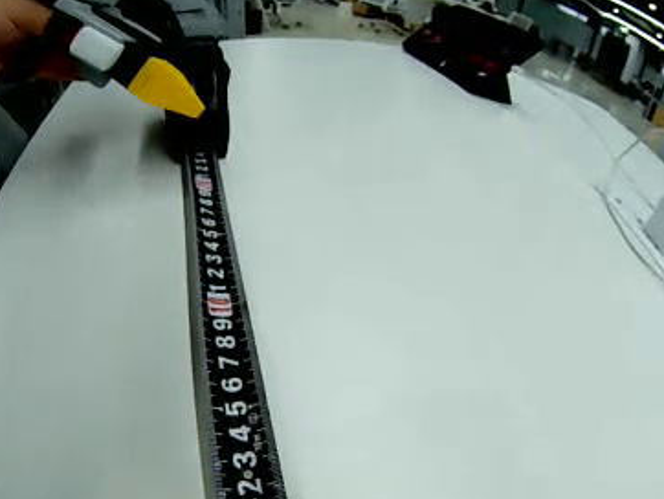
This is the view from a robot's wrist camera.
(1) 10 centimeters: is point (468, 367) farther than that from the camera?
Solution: yes
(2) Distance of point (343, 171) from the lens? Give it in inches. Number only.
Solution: 10.3
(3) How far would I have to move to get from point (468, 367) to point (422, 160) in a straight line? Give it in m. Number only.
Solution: 0.172
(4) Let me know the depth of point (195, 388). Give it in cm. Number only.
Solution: 14.0
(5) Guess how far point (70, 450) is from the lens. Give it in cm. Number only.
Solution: 11.1
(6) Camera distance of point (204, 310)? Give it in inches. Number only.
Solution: 6.1
